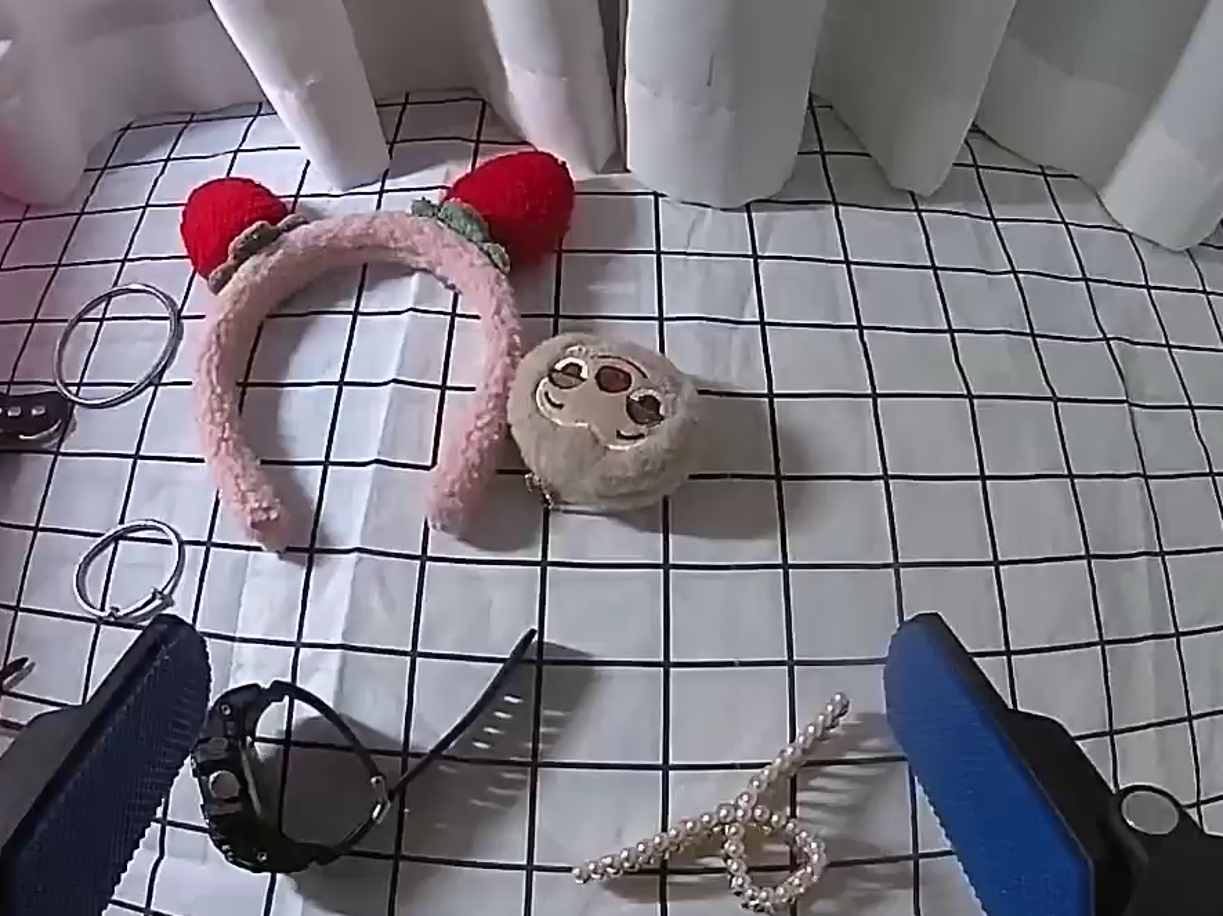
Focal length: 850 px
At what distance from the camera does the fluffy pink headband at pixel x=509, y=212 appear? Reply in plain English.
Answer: About 37.2 cm from the camera.
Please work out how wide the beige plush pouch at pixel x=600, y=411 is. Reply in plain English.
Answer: That'd be about 6.9 cm.
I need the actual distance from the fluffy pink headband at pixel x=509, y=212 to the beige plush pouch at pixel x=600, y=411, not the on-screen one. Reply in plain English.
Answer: Looks like 11.2 cm.
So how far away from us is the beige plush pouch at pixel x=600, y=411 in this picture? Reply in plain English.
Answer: 31.4 cm, roughly.
